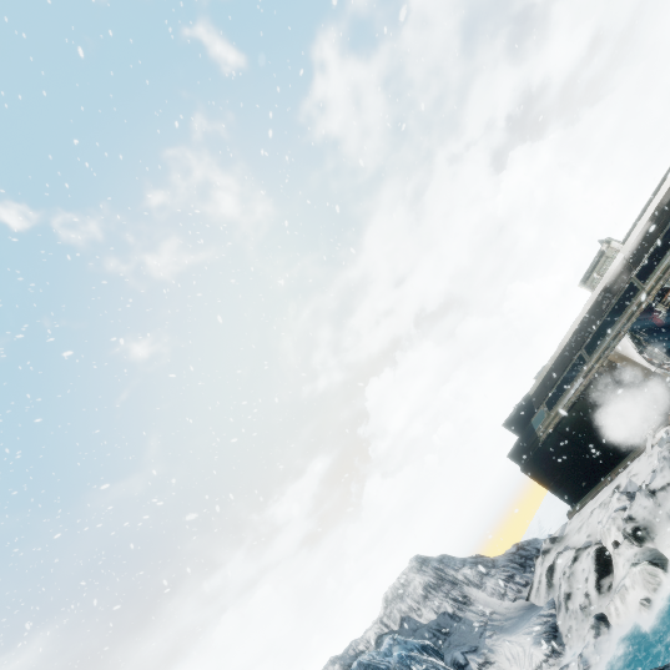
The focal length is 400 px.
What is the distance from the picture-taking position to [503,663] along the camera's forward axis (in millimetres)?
14206

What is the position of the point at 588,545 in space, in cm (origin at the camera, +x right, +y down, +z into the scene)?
(922, 767, 1383)

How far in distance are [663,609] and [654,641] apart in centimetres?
80

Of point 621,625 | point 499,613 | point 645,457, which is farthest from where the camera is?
point 499,613

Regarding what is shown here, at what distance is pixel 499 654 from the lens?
577 inches

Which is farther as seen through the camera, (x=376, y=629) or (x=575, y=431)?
(x=376, y=629)

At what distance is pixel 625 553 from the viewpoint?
11385 mm

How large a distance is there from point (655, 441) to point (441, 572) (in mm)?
12125

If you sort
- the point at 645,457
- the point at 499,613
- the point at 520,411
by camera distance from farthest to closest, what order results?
1. the point at 520,411
2. the point at 499,613
3. the point at 645,457

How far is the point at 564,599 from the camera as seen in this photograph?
522 inches

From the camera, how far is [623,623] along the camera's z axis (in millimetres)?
10359

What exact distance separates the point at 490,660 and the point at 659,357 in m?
13.0

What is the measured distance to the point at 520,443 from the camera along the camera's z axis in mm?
20571

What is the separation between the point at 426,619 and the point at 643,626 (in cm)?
1165

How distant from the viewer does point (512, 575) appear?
59.1 feet

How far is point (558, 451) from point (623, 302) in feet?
27.9

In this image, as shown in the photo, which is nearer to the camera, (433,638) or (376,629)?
(433,638)

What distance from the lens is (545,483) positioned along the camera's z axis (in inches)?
762

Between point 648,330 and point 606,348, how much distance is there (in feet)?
31.4

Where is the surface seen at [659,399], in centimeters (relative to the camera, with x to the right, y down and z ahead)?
(1230, 249, 1453)

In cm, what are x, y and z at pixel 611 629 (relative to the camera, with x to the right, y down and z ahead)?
(788, 836, 1069)

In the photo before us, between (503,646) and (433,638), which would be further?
(433,638)

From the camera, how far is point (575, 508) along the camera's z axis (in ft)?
58.8
